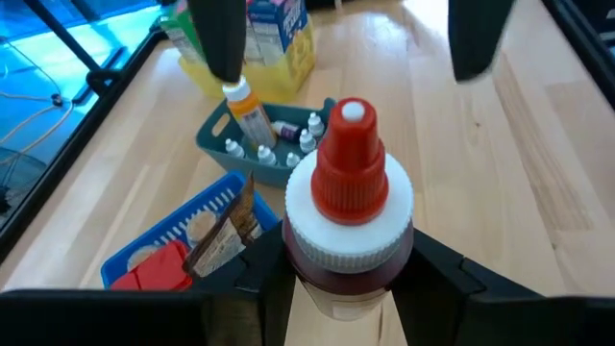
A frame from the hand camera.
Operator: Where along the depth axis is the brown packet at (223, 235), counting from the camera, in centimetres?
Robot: Around 22.0 cm
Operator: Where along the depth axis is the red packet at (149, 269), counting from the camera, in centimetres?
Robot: Around 23.3 cm
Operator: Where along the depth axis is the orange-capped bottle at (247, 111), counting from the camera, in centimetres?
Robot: Around 34.3 cm
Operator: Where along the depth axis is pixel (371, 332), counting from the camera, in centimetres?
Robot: Around 24.8 cm
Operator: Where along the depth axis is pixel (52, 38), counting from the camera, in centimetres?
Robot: Around 358.8 cm
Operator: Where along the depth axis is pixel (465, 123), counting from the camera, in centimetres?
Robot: Around 34.8 cm
